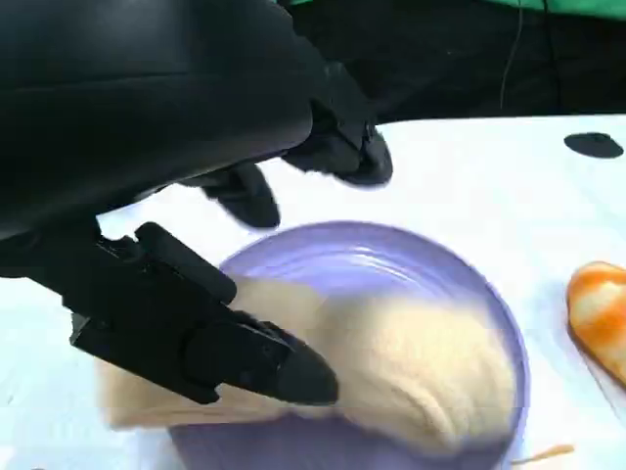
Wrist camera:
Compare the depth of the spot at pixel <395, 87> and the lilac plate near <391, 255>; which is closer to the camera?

lilac plate near <391, 255>

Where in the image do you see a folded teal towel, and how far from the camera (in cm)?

no folded teal towel visible

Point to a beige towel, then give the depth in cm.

<422, 362>, 16.4 centimetres

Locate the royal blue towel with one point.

no royal blue towel visible

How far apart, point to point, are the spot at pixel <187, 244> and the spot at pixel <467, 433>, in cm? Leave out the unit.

25.6

